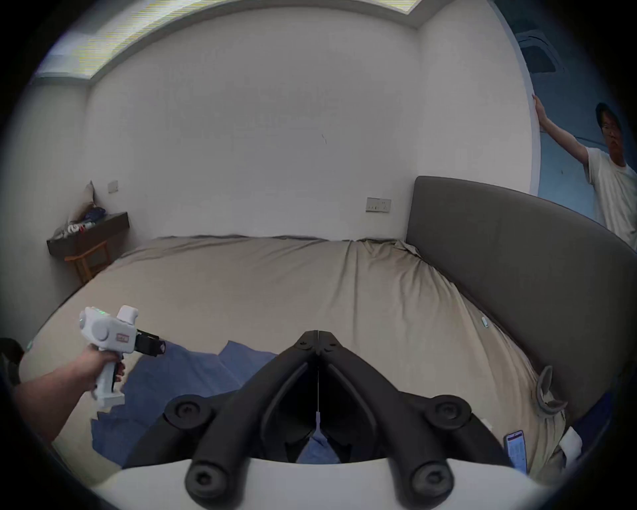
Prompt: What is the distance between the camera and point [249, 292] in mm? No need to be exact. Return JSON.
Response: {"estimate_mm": 673}

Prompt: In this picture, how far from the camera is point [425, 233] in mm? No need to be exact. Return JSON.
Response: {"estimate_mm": 1046}

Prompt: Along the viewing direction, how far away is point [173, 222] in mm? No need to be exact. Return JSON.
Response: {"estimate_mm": 1102}

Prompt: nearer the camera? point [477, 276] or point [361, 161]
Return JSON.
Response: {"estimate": "point [477, 276]"}

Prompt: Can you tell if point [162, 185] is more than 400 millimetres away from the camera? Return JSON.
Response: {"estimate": true}

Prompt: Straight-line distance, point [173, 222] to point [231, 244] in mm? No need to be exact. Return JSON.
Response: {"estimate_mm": 544}

